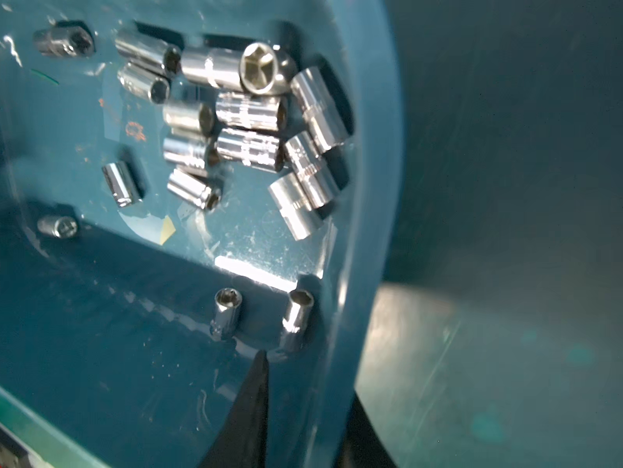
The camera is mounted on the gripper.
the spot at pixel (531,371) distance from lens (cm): 10.8
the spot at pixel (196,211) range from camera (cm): 13.0
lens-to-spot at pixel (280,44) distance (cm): 9.5
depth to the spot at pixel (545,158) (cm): 8.8
